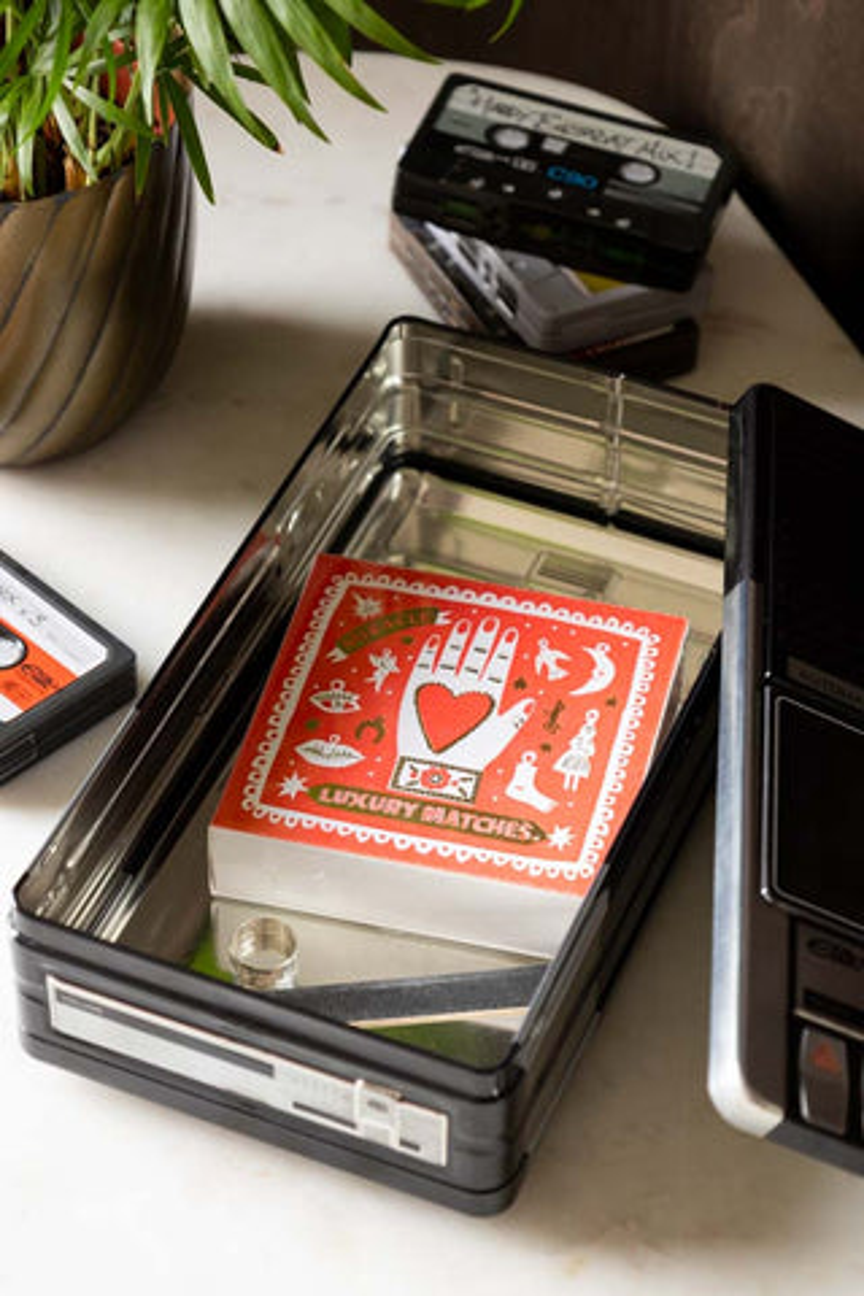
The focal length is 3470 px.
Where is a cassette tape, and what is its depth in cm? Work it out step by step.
Position in the image: (565, 182)
Opposite edges: (409, 144), (716, 220)
Size in pixels = √((716 - 409)² + (220 - 144)²) = 316 px
Real size ≈ 9.7 cm
Depth = focal length × real size / size in pixels = 3470 × 9.7 / 316 = 106.5 cm
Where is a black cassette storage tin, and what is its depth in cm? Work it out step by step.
Position in the image: (160, 781)
Opposite edges: (209, 1113), (581, 376)
Size in pixels = √((581 - 209)² + (1113 - 376)²) = 826 px
Real size ≈ 21.7 cm
Depth = focal length × real size / size in pixels = 3470 × 21.7 / 826 = 91.2 cm
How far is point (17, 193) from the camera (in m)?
0.960
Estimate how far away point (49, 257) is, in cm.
95.2
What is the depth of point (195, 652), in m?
0.932
